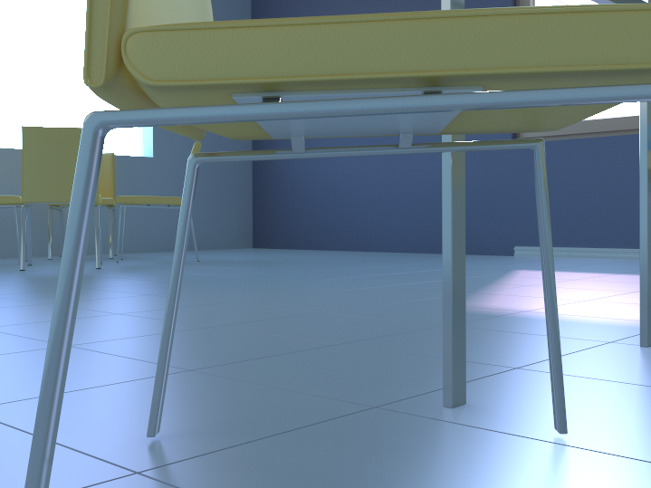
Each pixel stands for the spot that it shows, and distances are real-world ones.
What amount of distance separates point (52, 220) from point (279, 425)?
437 cm

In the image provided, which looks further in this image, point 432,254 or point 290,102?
point 432,254

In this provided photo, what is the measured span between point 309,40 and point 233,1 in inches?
251

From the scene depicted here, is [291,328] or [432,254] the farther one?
[432,254]

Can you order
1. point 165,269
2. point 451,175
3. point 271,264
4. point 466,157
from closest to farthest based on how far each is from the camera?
point 451,175 → point 165,269 → point 271,264 → point 466,157

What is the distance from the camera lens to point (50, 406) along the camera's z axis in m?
0.53

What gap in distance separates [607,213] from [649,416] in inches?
152

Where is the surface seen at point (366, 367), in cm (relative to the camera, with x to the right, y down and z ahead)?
(7, 20, 131)

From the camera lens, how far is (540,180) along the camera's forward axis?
867 mm

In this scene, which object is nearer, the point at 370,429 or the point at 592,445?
the point at 592,445

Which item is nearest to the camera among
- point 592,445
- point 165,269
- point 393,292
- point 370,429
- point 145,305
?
point 592,445

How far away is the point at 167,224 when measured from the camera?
615 centimetres

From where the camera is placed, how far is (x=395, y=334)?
5.52 ft

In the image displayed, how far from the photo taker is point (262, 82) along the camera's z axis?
524 millimetres

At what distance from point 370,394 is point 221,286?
6.12 ft

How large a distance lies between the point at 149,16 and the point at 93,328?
1.30 metres

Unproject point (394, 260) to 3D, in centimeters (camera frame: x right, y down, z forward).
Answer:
(40, 9, 466)

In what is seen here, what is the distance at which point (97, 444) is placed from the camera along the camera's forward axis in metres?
0.88

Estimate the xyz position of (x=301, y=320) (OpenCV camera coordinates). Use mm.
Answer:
(-58, 182, 1935)

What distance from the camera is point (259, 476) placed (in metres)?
0.76

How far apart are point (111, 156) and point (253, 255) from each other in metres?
1.17

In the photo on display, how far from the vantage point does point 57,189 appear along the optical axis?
13.1 feet

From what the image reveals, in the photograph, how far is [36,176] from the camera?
396 cm
